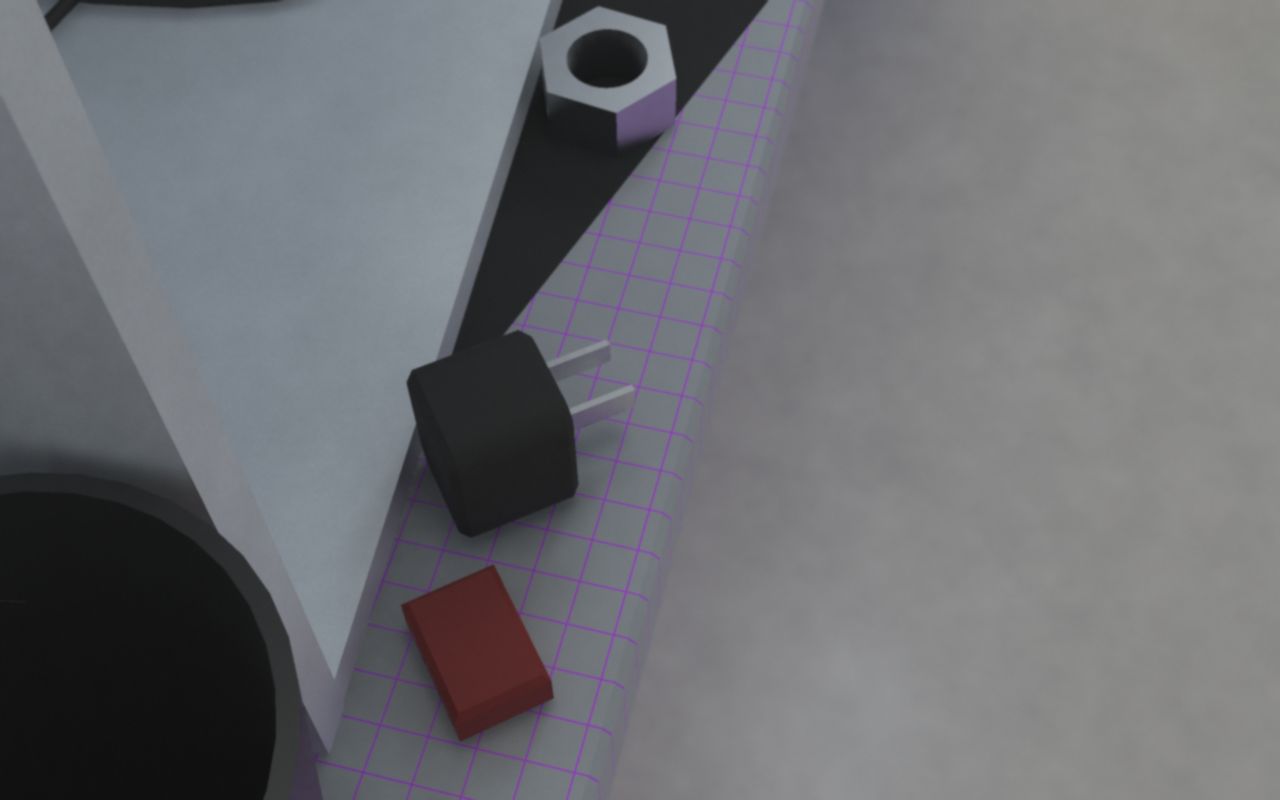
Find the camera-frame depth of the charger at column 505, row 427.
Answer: Approximately 12.3 inches.
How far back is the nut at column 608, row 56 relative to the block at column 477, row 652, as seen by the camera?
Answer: Approximately 3.7 inches.
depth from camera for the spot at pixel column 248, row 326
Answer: Approximately 14.0 inches.
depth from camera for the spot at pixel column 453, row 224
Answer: Approximately 14.6 inches.
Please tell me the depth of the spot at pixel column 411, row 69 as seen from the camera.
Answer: Approximately 15.7 inches.
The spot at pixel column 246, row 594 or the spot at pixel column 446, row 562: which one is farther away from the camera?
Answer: The spot at pixel column 446, row 562.
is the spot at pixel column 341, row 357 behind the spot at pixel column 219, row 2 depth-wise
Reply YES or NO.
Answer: NO.
